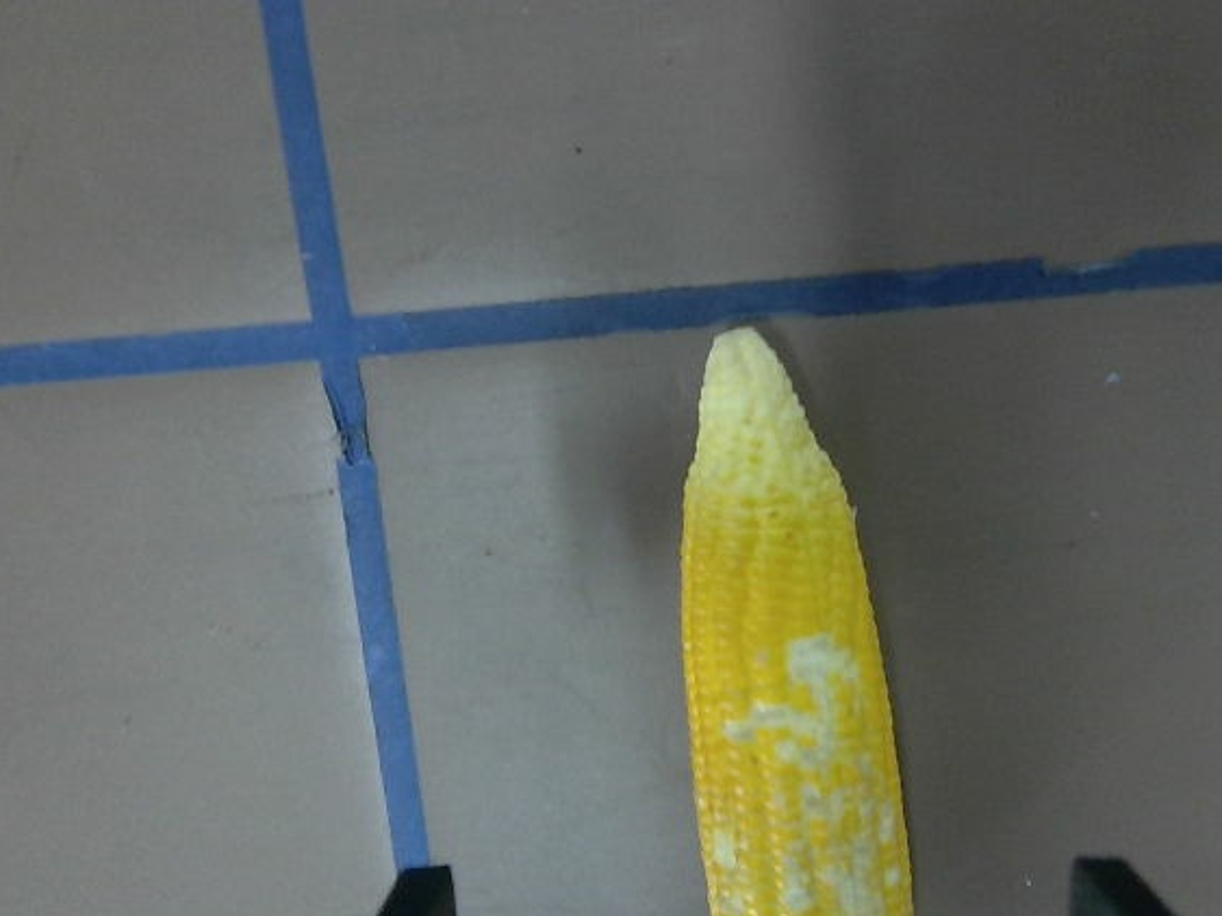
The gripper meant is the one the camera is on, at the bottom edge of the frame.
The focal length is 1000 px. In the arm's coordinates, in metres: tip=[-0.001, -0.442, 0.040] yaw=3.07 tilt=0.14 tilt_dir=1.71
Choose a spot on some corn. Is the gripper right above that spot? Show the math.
Corn: pixel (797, 786)
Spot straight below the gripper: (734, 771)
Offset right in the image ≈ 0.012 m
Offset up in the image ≈ -0.002 m
Image right, in the arm's axes = (cos(yaw), sin(yaw)) = (cos(3.07), sin(3.07)) = (-0.997, 0.072)
Image up, in the arm's axes = (-sin(yaw), cos(yaw)) = (-0.072, -0.997)
Move = offset right × image right + offset up × image up = 0.012 × (-0.997, 0.072) + (-0.002) × (-0.072, -0.997) = (-0.012, 0.003) m
Target = tip + move = (-0.001, -0.442) + (-0.012, 0.003) = (-0.013, -0.439) m
Length of the move = √((-0.012)² + 0.003²) = 0.012 m
Lined up (within 0.02 m)? 0.012 < 0.02, so yes
